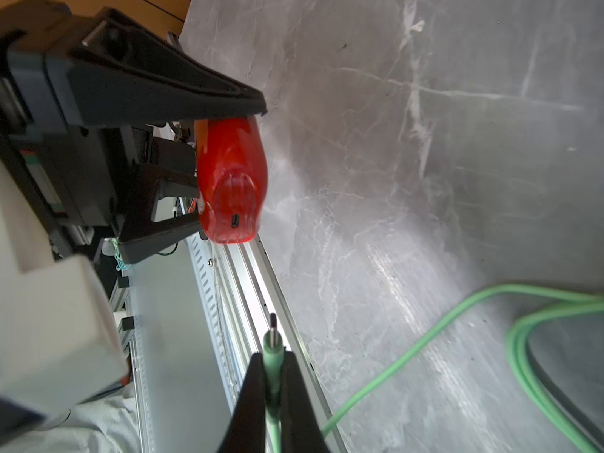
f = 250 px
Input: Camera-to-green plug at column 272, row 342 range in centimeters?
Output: 8.2 cm.
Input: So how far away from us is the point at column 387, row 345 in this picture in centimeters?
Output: 17.0 cm.
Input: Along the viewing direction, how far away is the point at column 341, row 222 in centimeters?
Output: 19.4 cm.
